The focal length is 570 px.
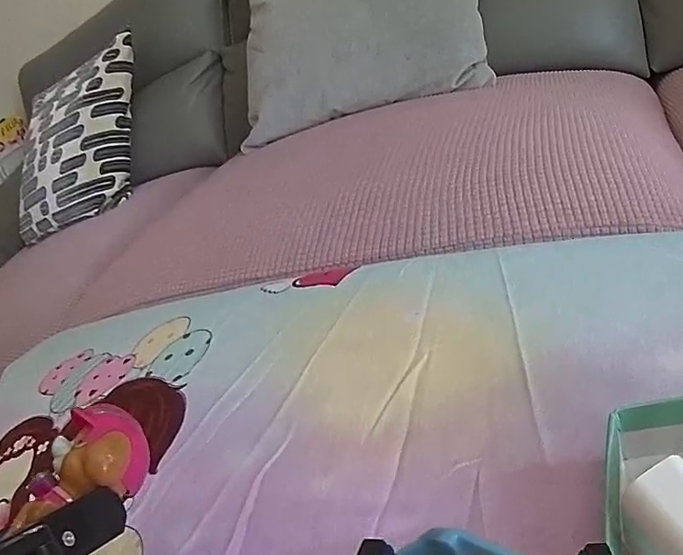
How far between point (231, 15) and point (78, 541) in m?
1.217

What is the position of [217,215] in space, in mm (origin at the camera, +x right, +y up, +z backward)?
(-159, 82, -708)

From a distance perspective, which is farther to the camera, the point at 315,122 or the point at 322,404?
the point at 315,122

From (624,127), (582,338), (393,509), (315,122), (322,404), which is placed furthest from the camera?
(315,122)

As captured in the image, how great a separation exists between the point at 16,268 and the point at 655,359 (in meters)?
1.287

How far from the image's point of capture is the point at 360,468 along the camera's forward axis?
26.4cm

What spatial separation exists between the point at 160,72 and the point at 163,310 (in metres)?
0.856

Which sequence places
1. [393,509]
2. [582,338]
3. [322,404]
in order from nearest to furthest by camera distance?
[393,509], [582,338], [322,404]

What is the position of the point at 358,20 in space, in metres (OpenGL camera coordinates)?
(0.005, 0.397, -0.811)

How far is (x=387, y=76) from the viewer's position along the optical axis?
2.630 feet

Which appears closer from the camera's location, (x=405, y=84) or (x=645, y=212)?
(x=645, y=212)

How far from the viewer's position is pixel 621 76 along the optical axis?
756mm

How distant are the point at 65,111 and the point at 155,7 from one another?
295 mm

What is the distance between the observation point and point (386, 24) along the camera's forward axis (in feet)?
2.612

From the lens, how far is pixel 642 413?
0.619 feet

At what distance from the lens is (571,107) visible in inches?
24.23

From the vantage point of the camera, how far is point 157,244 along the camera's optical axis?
0.725 meters

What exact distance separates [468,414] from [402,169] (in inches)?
14.44

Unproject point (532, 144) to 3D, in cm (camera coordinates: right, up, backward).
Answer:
(18.3, 13.9, -53.7)

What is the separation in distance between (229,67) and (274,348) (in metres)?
0.913

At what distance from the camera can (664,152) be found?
0.484m

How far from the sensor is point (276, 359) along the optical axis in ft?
1.204

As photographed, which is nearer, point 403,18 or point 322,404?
point 322,404
